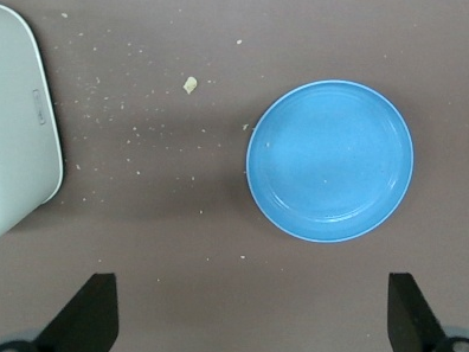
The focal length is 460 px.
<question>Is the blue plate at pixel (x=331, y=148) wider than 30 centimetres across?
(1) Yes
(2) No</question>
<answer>(2) No</answer>
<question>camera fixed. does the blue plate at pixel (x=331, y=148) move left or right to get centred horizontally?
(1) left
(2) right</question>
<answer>(1) left</answer>
